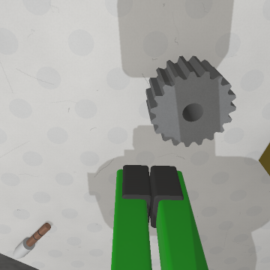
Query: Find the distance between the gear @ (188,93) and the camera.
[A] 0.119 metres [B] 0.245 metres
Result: [A] 0.119 metres
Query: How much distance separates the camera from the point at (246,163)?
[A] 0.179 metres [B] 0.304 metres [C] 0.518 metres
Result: [A] 0.179 metres
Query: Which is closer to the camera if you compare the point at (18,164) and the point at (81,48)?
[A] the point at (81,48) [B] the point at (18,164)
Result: [A] the point at (81,48)
